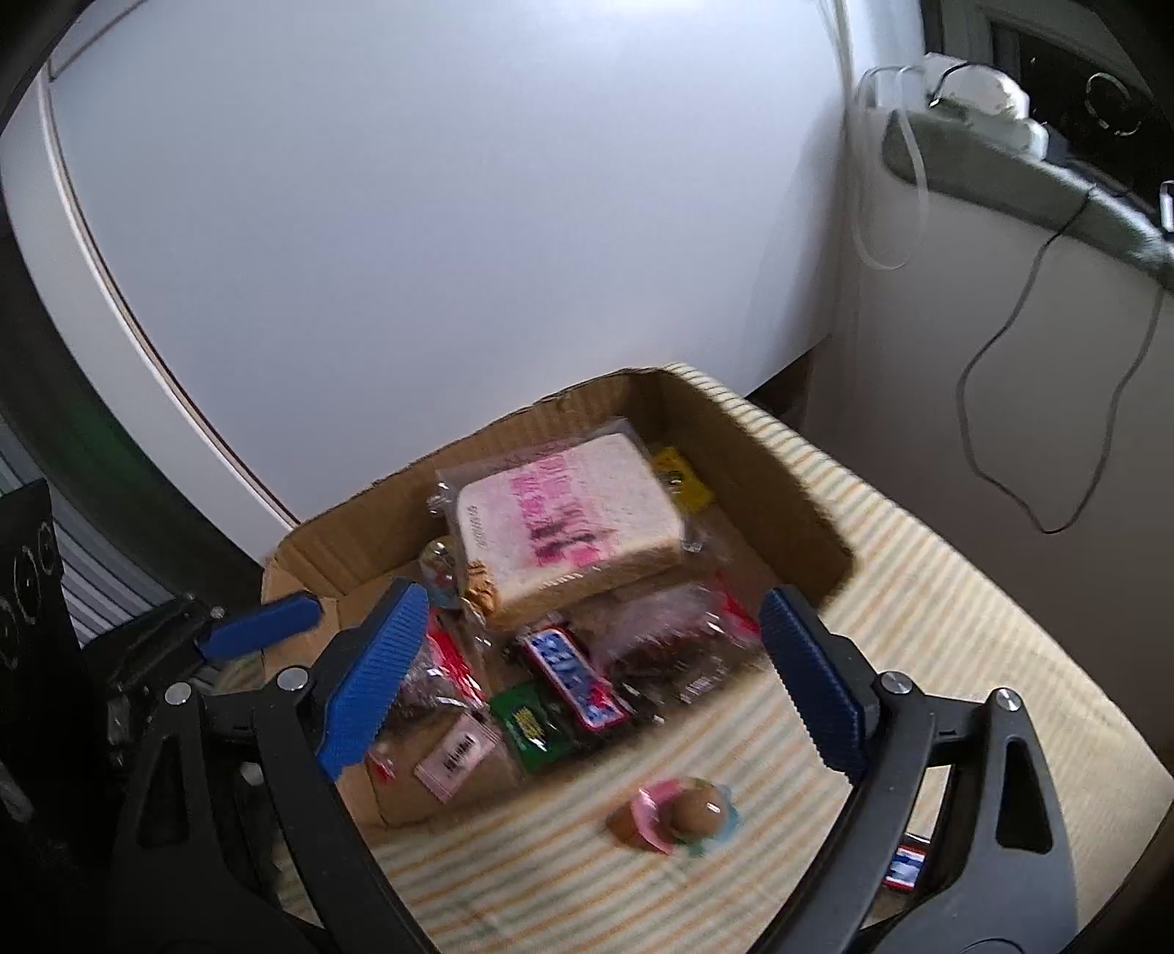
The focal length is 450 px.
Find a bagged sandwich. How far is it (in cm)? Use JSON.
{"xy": [566, 522], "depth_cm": 21.2}
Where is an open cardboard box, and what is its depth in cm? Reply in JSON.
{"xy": [771, 470], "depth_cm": 19.5}
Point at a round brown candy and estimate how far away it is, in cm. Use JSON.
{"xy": [687, 812], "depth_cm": 14.1}
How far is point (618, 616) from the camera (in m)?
0.18
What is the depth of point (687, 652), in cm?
16.9
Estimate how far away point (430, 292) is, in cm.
23.5
